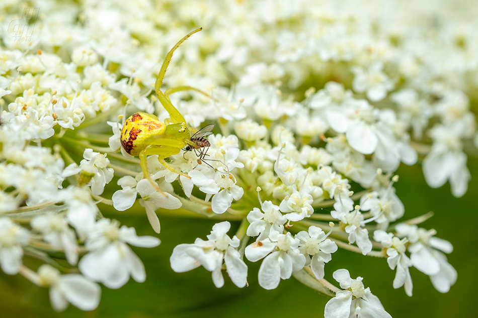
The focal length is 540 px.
Measure the yellow crab spider for me, longest side. A rough figure will do.
=> 14 mm.
